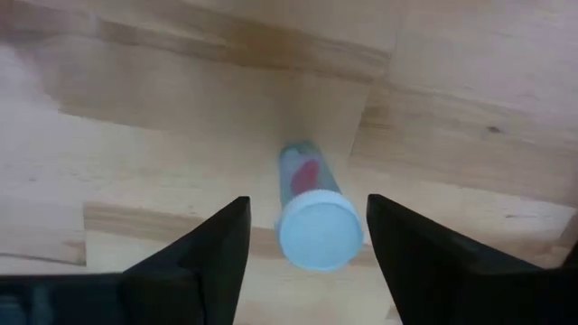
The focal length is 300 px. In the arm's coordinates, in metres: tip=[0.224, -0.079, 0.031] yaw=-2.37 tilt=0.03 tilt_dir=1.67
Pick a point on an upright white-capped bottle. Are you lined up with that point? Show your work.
Upright white-capped bottle: pixel (312, 217)
Going straight down, the gripper lands at: (316, 211)
Error right in the picture ≈ -0.002 m
Error up in the picture ≈ 0.009 m, ignoring height (the point only appears below the landing spot because of the viewpoint)
Picture right, in the arm's axes = (cos(yaw), sin(yaw)) = (cos(-2.37), sin(-2.37)) = (-0.717, -0.697)
Picture up, in the arm's axes = (-sin(yaw), cos(yaw)) = (0.697, -0.717)
Move = error right × picture right + error up × picture up = -0.002 × (-0.717, -0.697) + 0.009 × (0.697, -0.717) = (0.008, -0.005) m
Goal = tip + move = (0.224, -0.079) + (0.008, -0.005) = (0.232, -0.084) m
Distance to move = √(0.008² + (-0.005)²) = 0.009 m
Lined up (within 0.02 m)? 0.009 < 0.02, so yes
